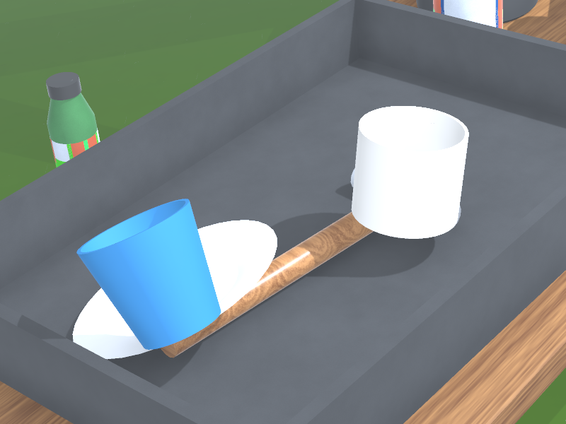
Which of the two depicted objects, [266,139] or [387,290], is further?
[266,139]

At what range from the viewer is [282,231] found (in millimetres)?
1185

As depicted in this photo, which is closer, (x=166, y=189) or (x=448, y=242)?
(x=448, y=242)

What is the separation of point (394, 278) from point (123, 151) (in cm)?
28.7

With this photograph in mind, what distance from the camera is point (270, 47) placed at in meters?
1.337

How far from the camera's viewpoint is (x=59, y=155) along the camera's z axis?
121.0cm

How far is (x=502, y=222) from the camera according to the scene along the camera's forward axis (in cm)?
116.3

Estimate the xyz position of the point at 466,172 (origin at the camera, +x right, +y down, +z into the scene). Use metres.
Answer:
(0.172, -0.037, 1.238)

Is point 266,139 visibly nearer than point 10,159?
Yes

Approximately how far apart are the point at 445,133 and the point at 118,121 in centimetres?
167.8

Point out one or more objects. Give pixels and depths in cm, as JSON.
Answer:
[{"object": "mug", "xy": [406, 177], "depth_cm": 106.3}]

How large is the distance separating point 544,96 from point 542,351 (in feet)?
1.233

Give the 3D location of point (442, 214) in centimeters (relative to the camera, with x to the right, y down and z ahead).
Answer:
(13.2, 0.2, 108.9)

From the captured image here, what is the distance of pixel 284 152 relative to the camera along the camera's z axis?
1302 millimetres

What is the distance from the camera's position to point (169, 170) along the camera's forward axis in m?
1.274

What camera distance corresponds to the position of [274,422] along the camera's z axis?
0.973 meters

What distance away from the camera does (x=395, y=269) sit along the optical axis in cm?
111.9

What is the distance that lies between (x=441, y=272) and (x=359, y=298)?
0.075 meters
